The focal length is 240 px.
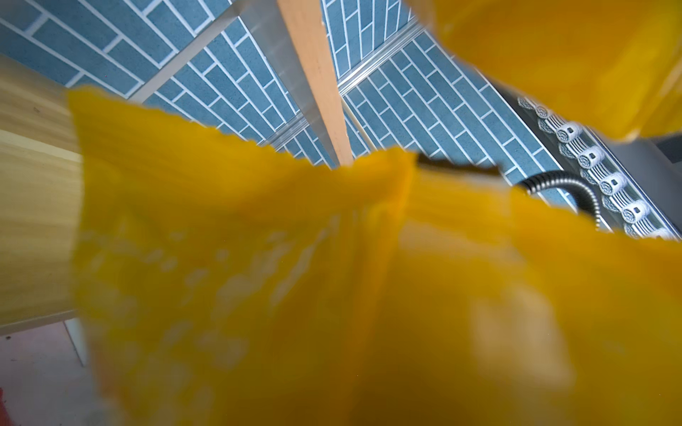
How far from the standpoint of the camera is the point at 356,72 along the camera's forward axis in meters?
0.71

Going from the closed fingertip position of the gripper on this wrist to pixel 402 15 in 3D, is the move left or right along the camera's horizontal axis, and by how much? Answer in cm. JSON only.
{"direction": "right", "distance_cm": 19.5}

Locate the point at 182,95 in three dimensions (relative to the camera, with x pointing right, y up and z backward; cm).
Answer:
(-29.2, 24.2, -46.3)

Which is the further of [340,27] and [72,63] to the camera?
[340,27]

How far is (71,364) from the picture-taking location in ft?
0.76

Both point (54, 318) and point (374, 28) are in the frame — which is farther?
point (374, 28)

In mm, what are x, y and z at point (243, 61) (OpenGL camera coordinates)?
(-182, 317, -485)

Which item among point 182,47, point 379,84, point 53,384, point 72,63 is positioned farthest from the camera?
point 379,84

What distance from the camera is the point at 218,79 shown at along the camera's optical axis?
484mm

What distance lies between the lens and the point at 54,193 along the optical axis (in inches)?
5.91

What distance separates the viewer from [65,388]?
219 mm

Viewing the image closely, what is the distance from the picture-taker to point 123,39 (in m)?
0.35

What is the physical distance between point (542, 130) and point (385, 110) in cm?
41.5

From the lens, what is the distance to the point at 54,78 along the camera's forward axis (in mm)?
336

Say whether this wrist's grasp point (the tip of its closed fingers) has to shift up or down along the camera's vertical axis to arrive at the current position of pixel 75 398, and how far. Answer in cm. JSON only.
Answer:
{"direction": "down", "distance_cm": 9.9}

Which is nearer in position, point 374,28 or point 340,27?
point 340,27

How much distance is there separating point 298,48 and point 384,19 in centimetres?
74.9

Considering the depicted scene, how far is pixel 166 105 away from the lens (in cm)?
46.0

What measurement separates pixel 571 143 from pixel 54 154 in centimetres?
93.6

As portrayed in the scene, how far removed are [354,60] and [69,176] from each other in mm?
716

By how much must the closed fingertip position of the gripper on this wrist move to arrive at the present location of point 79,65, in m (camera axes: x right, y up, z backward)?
(-0.362, 0.269, -0.246)

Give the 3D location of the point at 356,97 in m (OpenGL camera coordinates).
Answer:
(0.071, 0.368, -0.720)

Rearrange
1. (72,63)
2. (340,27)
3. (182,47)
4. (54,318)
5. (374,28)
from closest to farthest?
(54,318), (72,63), (182,47), (340,27), (374,28)

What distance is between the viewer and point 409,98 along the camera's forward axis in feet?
2.28

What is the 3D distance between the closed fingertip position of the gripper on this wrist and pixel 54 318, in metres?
0.14

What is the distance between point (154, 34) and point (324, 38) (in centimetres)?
45.3

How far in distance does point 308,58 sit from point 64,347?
1.120 feet
